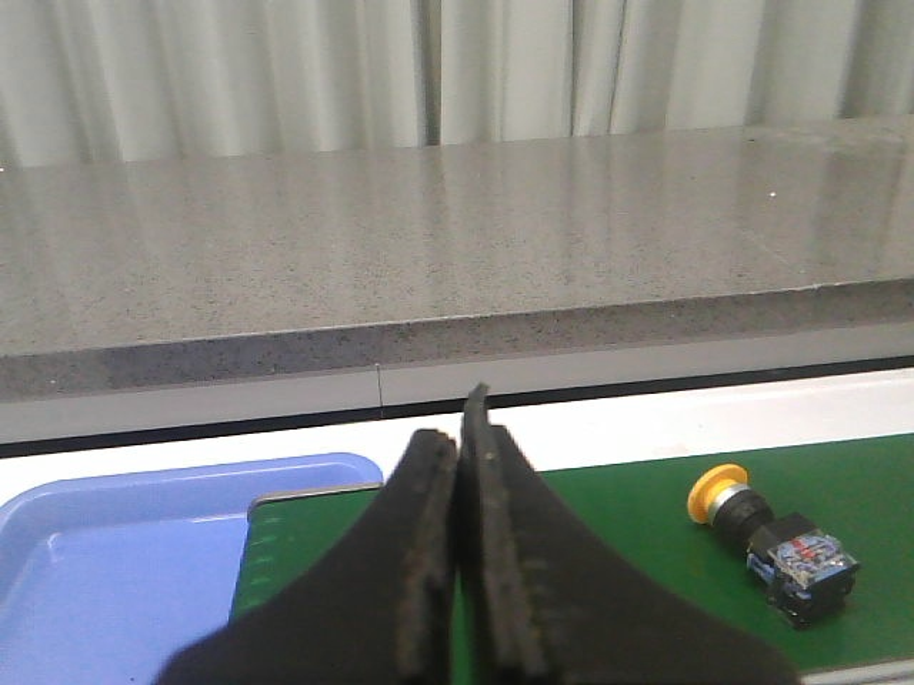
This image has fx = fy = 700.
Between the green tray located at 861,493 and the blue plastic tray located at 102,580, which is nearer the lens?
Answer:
green tray
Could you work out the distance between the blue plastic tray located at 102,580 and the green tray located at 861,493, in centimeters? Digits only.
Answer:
47.0
